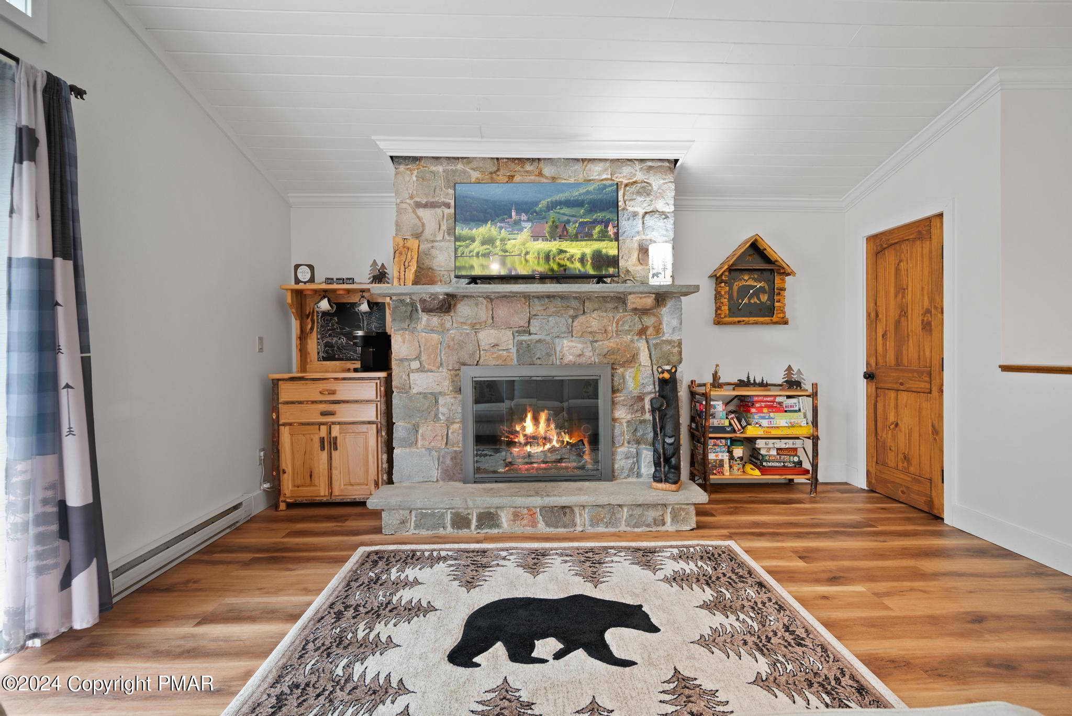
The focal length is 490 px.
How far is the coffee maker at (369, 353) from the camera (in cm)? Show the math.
Opposite edges: (370, 330), (370, 371)
Actual span ≈ 29.4 cm
Apparent span = 371 − 330 = 41 px
Distance from the camera = focal length × actual span / apparent span = 490 × 29.4 / 41 = 351.4 cm
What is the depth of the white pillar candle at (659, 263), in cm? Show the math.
Opposite edges: (660, 242), (661, 284)
Actual span ≈ 26.1 cm
Apparent span = √((661 − 660)² + (284 − 242)²) = 42 px
Distance from the camera = focal length × actual span / apparent span = 490 × 26.1 / 42 = 304.5 cm
